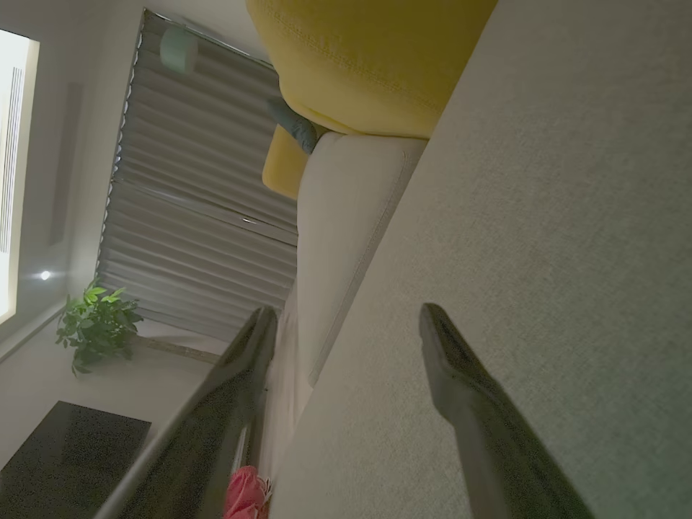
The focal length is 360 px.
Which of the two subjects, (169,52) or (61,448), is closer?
(61,448)

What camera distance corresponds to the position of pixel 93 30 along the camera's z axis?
302.5cm

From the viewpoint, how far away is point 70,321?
3.078 metres

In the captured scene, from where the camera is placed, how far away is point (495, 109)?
284mm

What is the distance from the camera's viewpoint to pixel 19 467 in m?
2.051

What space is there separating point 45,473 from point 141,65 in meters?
3.374

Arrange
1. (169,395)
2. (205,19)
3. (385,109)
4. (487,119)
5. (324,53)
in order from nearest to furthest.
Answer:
(487,119)
(324,53)
(385,109)
(205,19)
(169,395)

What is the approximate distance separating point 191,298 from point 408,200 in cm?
413.4

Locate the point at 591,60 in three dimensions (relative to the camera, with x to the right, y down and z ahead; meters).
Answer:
(0.136, -0.110, 0.201)

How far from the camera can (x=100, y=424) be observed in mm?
2555

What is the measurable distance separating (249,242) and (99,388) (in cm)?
194.9

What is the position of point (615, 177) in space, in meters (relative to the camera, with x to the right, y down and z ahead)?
(0.122, -0.037, 0.163)

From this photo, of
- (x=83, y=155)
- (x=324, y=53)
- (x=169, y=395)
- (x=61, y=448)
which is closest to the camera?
(x=324, y=53)

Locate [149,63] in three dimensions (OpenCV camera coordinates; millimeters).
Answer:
(-1796, -1788, 3323)

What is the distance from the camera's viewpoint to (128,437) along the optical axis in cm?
254.9

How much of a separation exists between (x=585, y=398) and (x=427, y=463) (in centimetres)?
10.7

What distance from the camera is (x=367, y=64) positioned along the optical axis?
0.516 metres

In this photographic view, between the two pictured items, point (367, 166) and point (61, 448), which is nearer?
point (367, 166)

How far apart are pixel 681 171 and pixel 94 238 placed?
4.524 meters

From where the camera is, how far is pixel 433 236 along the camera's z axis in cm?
29.9

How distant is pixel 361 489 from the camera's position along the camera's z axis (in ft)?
0.867

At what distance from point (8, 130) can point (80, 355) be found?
6.108 feet
